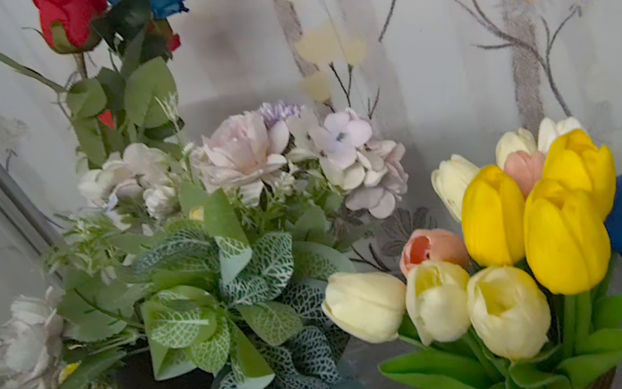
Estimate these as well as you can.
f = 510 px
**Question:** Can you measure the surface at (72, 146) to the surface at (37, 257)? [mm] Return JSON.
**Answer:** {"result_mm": 216}

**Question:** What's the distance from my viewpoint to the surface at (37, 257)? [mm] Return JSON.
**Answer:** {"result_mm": 980}

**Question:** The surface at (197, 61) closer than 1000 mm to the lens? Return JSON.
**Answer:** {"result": true}

